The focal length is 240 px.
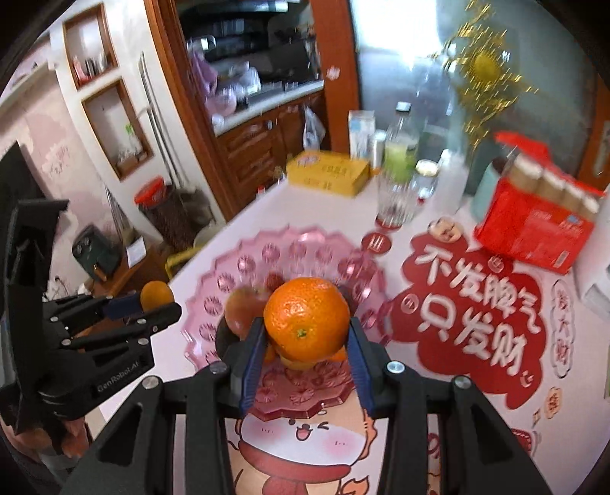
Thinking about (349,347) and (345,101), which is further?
(345,101)

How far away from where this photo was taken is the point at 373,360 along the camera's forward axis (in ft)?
0.276

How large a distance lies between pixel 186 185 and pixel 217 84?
0.710 m

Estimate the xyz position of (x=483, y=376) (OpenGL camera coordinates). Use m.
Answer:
(0.253, -0.163, -0.230)

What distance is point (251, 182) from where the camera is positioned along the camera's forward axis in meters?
1.417

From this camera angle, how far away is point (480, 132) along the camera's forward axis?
353 mm

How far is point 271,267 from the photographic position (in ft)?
1.217

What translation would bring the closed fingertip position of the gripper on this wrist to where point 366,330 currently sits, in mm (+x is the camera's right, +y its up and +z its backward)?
(72, -47, -140)

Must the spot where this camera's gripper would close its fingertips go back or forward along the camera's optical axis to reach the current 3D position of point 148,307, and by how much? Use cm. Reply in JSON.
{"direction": "forward", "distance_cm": 3.8}

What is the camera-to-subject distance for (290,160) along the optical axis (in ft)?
5.307

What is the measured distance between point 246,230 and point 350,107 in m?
0.405

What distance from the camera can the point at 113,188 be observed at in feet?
3.298

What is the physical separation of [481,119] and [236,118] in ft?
3.912

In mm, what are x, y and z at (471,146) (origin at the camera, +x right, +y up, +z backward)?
(391, 274, -396)

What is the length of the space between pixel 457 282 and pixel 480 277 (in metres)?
0.053

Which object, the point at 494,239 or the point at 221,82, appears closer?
the point at 494,239

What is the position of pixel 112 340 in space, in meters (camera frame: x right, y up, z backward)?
(-0.122, -0.049, -0.103)

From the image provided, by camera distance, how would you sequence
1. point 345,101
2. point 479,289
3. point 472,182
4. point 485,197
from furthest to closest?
point 345,101 → point 472,182 → point 485,197 → point 479,289

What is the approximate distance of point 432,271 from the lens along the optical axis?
0.354 meters

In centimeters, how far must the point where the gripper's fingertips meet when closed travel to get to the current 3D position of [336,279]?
21.5

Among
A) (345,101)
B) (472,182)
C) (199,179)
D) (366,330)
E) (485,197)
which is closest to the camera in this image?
(366,330)

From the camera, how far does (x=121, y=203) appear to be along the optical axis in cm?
109.9

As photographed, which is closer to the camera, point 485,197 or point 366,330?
point 366,330

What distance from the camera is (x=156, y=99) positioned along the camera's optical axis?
0.809 m

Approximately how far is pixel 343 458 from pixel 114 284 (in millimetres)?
1359

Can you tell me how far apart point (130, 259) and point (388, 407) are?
56.90 inches

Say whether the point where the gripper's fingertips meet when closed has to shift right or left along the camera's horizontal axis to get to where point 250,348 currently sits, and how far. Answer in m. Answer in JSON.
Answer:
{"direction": "left", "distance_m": 0.025}
